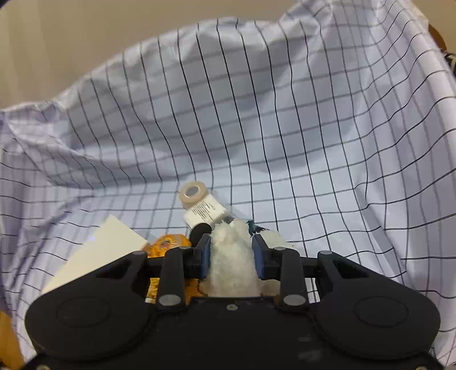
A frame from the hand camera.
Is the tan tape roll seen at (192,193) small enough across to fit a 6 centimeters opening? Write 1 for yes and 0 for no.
1
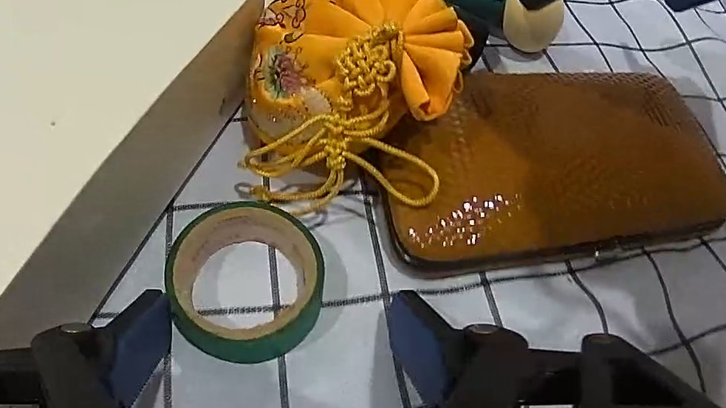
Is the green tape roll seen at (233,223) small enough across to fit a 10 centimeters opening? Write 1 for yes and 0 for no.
1
